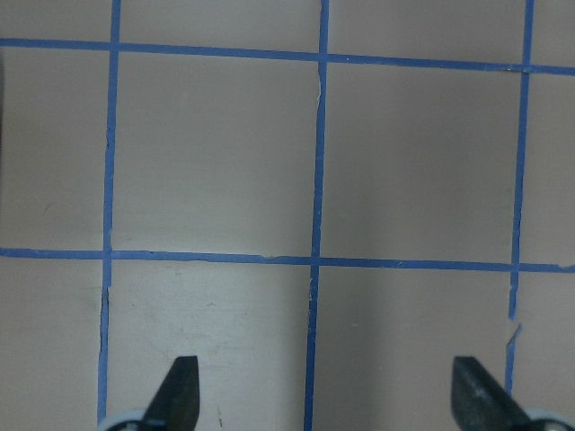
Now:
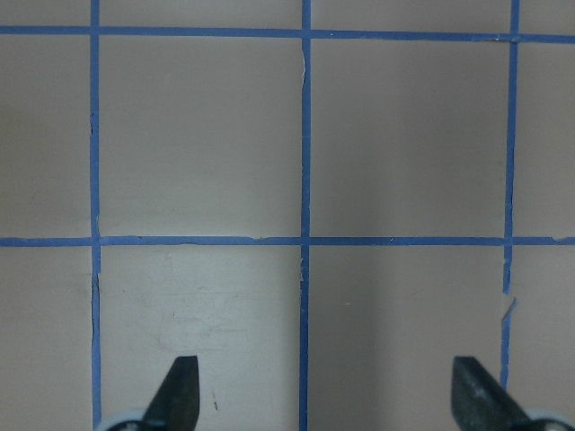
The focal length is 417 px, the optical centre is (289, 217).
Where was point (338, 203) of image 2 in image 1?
[348, 224]
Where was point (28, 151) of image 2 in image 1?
[43, 163]
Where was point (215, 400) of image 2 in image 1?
[220, 417]
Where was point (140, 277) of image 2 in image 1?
[150, 292]
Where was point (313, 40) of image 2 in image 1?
[329, 64]
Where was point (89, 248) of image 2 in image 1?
[100, 261]
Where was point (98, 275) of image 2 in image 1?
[108, 288]
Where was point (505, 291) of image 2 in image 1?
[510, 317]
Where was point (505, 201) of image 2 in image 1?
[513, 228]
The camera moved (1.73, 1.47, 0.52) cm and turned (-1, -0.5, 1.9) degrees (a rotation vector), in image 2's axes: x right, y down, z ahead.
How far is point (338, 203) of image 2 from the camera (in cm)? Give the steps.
Match in image 1: (348, 224)
Lens distortion: small
With the camera's turn undone = (348, 224) rotated by (1, 0.5, -1.9) degrees = (352, 215)
Disparity in x = 352 − 338 = 14 px
Pixels from centre = 352 − 289 = 63 px
Depth = (focal length × move right − pixels from centre × move ahead) ÷ disparity = (417 × 1.73 − 63 × 0.52) ÷ 14 = (721.41 − 32.76) ÷ 14 = 688.65 ÷ 14 = 49.2 cm
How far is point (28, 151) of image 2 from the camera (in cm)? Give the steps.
Match in image 1: (43, 163)
Lens distortion: small
With the camera's turn undone = (43, 163) rotated by (1, 0.5, -1.9) degrees = (46, 164)
Disparity in x = 46 − 28 = 18 px
Pixels from centre = 46 − 289 = -243 px
Depth = (focal length × move right − pixels from centre × move ahead) ÷ disparity = (417 × 1.73 − (-243) × 0.52) ÷ 18 = (721.41 − (-126.36)) ÷ 18 = 847.77 ÷ 18 = 47.1 cm
